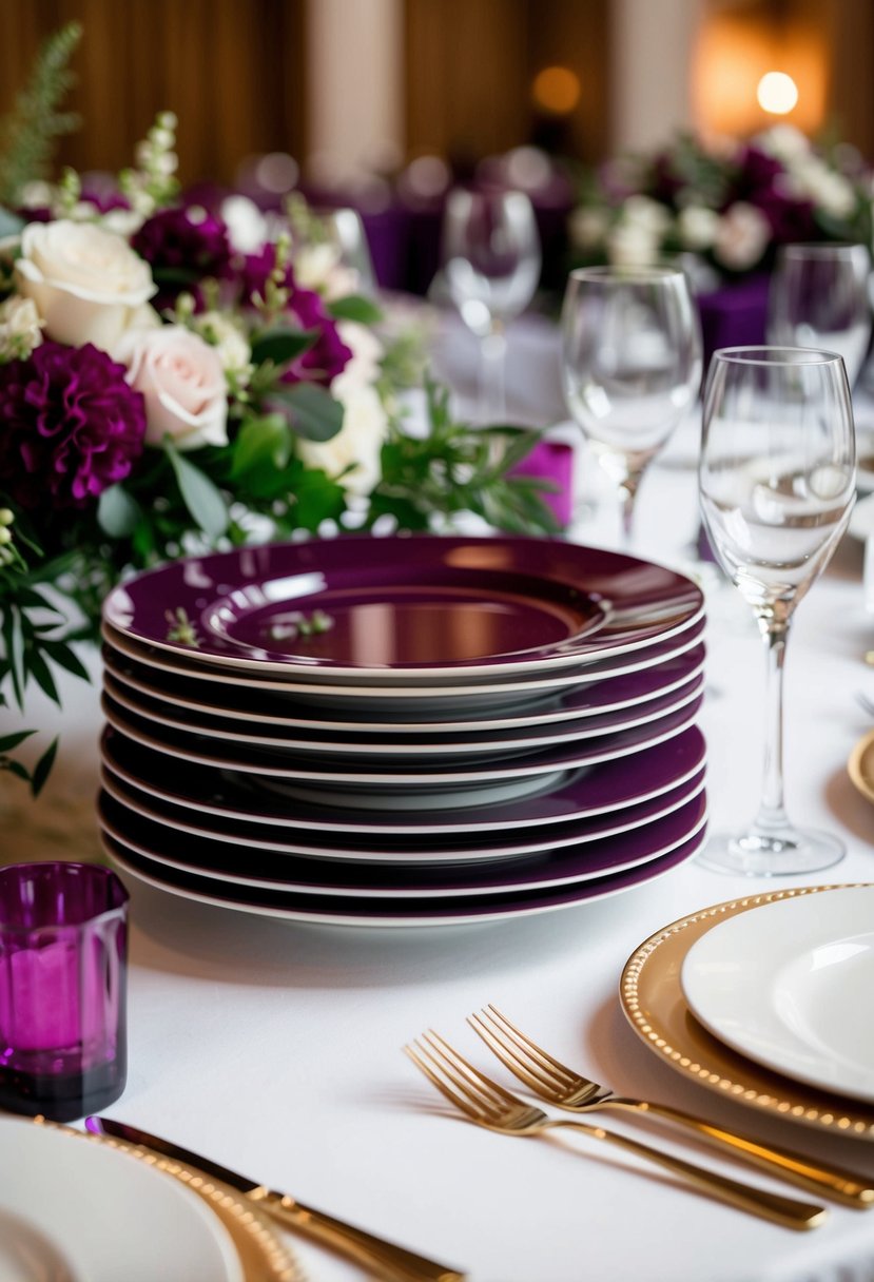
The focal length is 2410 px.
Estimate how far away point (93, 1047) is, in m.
0.943
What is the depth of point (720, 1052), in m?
0.948
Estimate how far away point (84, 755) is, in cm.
129.8
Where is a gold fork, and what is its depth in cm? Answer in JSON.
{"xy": [535, 1120], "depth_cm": 92.5}
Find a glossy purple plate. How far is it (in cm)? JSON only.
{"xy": [394, 878], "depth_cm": 103.4}
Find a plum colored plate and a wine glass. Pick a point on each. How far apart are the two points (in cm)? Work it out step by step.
Plum colored plate: pixel (394, 906), depth ≈ 103.4 cm
Wine glass: pixel (776, 539), depth ≈ 108.8 cm
Gap in the image plane ≈ 23.3 cm
Depth gap = 108.8 − 103.4 = 5.4 cm
Distance = √(gap in the image plane² + depth gap²) = √(23.3² + 5.4²) = 23.9 cm
